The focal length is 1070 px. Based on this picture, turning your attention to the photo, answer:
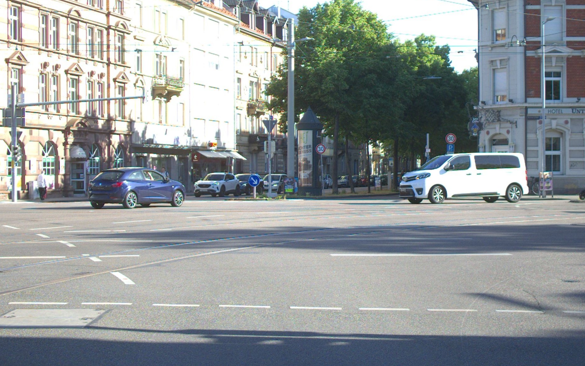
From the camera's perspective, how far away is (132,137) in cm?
7501

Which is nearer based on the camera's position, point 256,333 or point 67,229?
point 256,333

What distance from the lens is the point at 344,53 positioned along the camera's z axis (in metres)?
66.1

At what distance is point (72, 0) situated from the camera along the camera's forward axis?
67.3 meters

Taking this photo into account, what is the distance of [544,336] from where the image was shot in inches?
375

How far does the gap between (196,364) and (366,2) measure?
212 ft

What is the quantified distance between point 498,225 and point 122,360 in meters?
17.5

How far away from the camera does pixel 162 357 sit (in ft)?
27.0

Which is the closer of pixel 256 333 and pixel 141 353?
pixel 141 353

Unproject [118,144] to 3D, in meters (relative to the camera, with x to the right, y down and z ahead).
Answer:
(-11.98, -2.64, 73.51)

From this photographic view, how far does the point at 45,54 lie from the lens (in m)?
63.9

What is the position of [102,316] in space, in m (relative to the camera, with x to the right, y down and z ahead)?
(-1.77, 1.24, 9.98)

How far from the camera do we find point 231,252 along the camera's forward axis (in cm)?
1735

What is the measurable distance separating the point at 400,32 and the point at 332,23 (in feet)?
15.7

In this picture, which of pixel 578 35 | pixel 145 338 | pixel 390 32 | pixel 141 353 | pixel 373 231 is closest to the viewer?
pixel 141 353

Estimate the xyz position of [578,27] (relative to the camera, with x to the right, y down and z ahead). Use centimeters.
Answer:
(1536, -826, 5747)

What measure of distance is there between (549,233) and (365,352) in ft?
47.6

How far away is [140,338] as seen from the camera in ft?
29.5

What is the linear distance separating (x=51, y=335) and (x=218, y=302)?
8.27 feet

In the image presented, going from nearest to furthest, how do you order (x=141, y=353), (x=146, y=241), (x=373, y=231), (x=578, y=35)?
1. (x=141, y=353)
2. (x=146, y=241)
3. (x=373, y=231)
4. (x=578, y=35)

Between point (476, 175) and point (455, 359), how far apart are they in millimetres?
31874

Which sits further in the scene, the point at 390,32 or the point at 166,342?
the point at 390,32

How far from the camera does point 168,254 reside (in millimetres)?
16745
